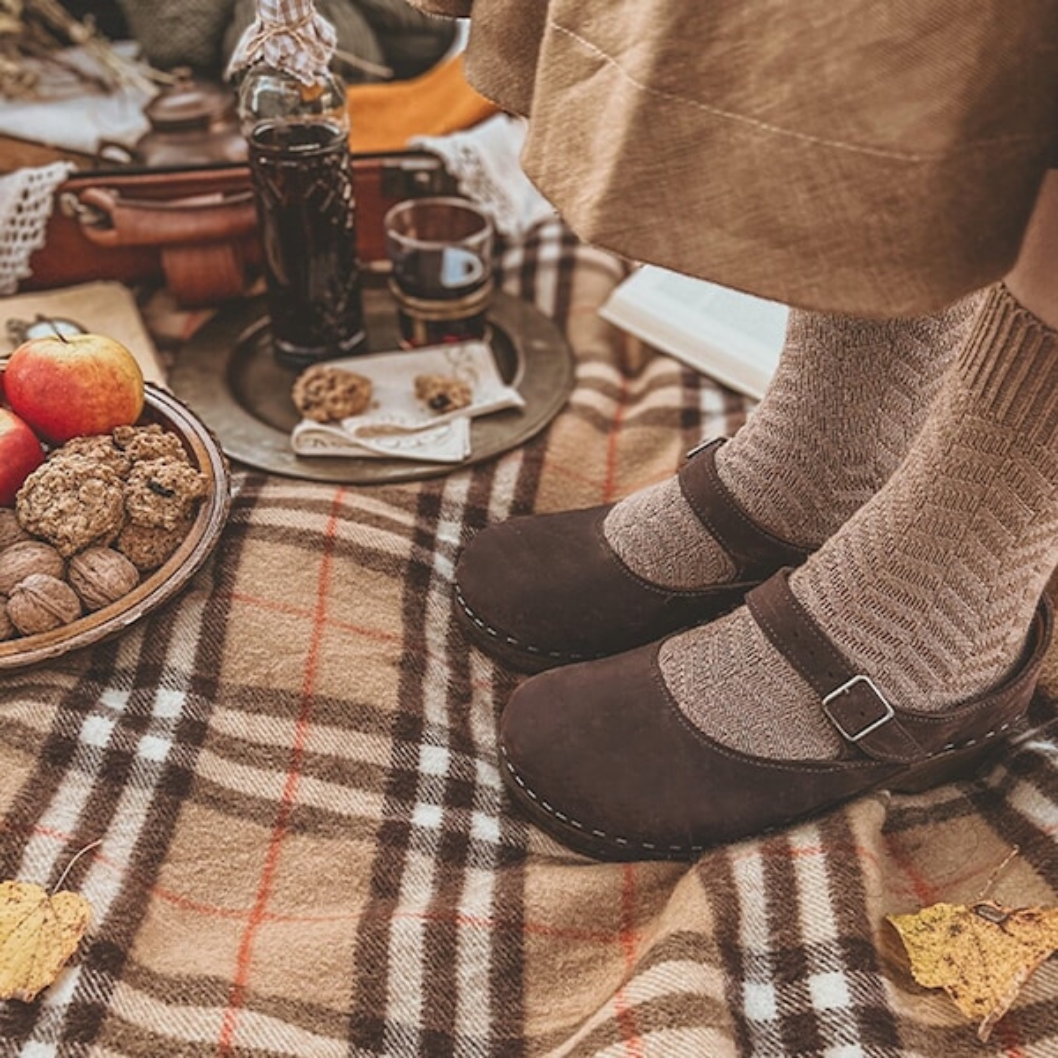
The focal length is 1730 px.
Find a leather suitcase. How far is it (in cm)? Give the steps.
Location: (200, 223)
Edge pixels: (30, 258), (454, 187)
Span in pixels = √((454 - 30)² + (258 - 187)²) = 430 px
Actual span ≈ 31.4 cm
Distance = focal length · actual span / span in pixels = 1730 · 31.4 / 430 = 126.3 cm
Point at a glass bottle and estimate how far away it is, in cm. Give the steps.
Location: (305, 212)
Edge pixels: (288, 74), (323, 357)
Span in pixels = √((323 - 288)² + (357 - 74)²) = 285 px
Actual span ≈ 19.2 cm
Distance = focal length · actual span / span in pixels = 1730 · 19.2 / 285 = 116.5 cm
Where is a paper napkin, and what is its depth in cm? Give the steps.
Location: (409, 413)
Edge pixels: (293, 445), (501, 378)
Span in pixels = √((501 - 293)² + (445 - 378)²) = 219 px
Actual span ≈ 14.9 cm
Distance = focal length · actual span / span in pixels = 1730 · 14.9 / 219 = 117.7 cm
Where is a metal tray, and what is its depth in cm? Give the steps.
Location: (272, 413)
Edge pixels: (180, 395), (572, 381)
Span in pixels = √((572 - 180)² + (395 - 381)²) = 392 px
Actual span ≈ 27.7 cm
Distance = focal length · actual span / span in pixels = 1730 · 27.7 / 392 = 122.2 cm
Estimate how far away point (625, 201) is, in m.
0.763
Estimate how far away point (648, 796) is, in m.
0.929
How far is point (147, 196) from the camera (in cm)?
125.0
